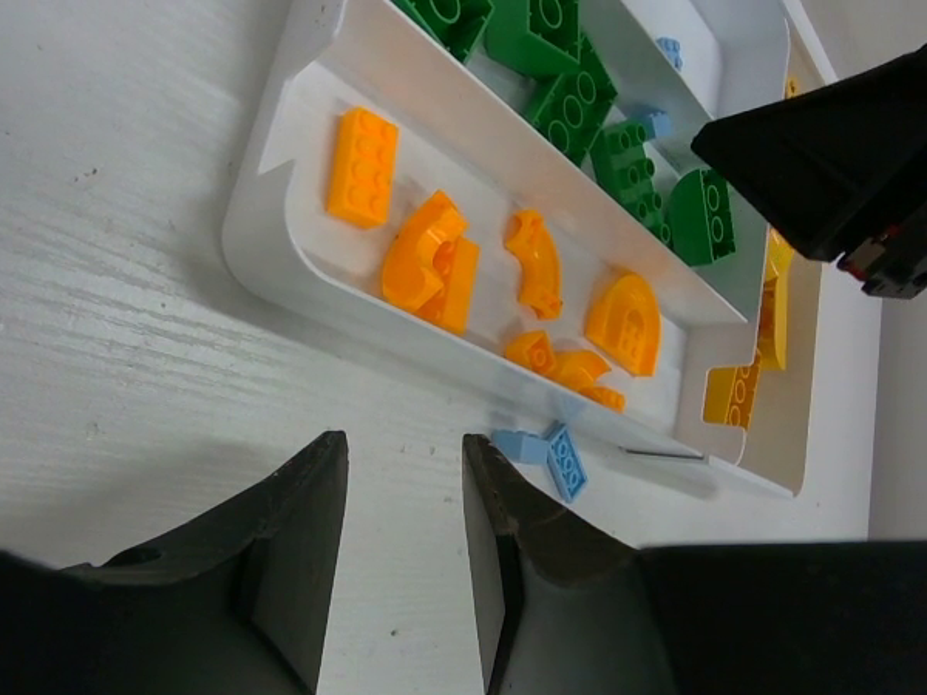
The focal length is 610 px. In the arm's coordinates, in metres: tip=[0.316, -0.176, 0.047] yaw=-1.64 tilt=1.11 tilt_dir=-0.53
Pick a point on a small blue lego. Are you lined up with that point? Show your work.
Small blue lego: pixel (564, 464)
Going straight down, the gripper lands at: (316, 438)
Error right in the picture ≈ 0.120 m
Error up in the picture ≈ -0.016 m
Picture right, in the arm's axes = (cos(yaw), sin(yaw)) = (cos(-1.64), sin(-1.64)) = (-0.069, -0.998)
Picture up, in the arm's axes = (-sin(yaw), cos(yaw)) = (0.998, -0.069)
Move = error right · picture right + error up · picture up = 0.120 · (-0.069, -0.998) + (-0.016) · (0.998, -0.069) = (-0.024, -0.119) m
Target = tip + move = (0.316, -0.176) + (-0.024, -0.119) = (0.292, -0.295) m
Length of the move = √((-0.024)² + (-0.119)²) = 0.121 m
Lined up (within 0.02 m)? 0.121 ≥ 0.02, so no
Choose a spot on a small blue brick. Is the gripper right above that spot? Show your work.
Small blue brick: pixel (519, 447)
Going straight down, the gripper lands at: (316, 438)
Error right in the picture ≈ 0.079 m
Error up in the picture ≈ -0.006 m
Picture right, in the arm's axes = (cos(yaw), sin(yaw)) = (cos(-1.64), sin(-1.64)) = (-0.069, -0.998)
Picture up, in the arm's axes = (-sin(yaw), cos(yaw)) = (0.998, -0.069)
Move = error right · picture right + error up · picture up = 0.079 · (-0.069, -0.998) + (-0.006) · (0.998, -0.069) = (-0.011, -0.078) m
Target = tip + move = (0.316, -0.176) + (-0.011, -0.078) = (0.305, -0.254) m
Length of the move = √((-0.011)² + (-0.078)²) = 0.079 m
Lined up (within 0.02 m)? 0.079 ≥ 0.02, so no
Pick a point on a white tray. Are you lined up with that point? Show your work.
White tray: pixel (348, 53)
Going straight down, the gripper lands at: (316, 438)
Error right in the picture ≈ 0.001 m
Error up in the picture ≈ 0.114 m
Picture right, in the arm's axes = (cos(yaw), sin(yaw)) = (cos(-1.64), sin(-1.64)) = (-0.069, -0.998)
Picture up, in the arm's axes = (-sin(yaw), cos(yaw)) = (0.998, -0.069)
Move = error right · picture right + error up · picture up = 0.001 · (-0.069, -0.998) + 0.114 · (0.998, -0.069) = (0.114, -0.009) m
Target = tip + move = (0.316, -0.176) + (0.114, -0.009) = (0.430, -0.185) m
Length of the move = √(0.114² + (-0.009)²) = 0.114 m
Lined up (within 0.02 m)? 0.114 ≥ 0.02, so no
